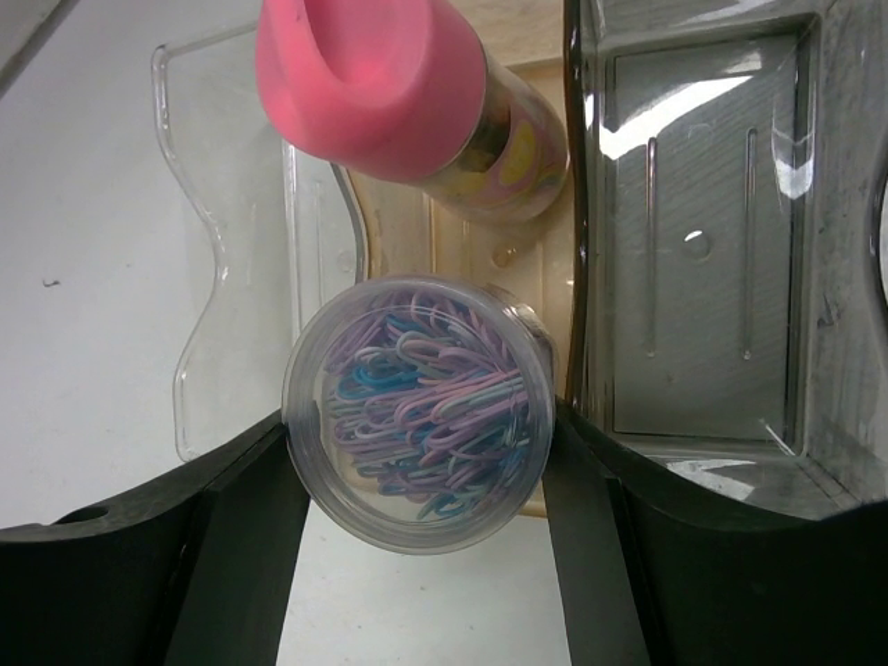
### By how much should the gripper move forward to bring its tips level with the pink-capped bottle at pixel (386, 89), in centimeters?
1.8 centimeters.

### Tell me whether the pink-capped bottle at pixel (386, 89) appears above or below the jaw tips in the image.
Above.

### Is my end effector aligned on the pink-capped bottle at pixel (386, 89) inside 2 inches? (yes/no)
No.

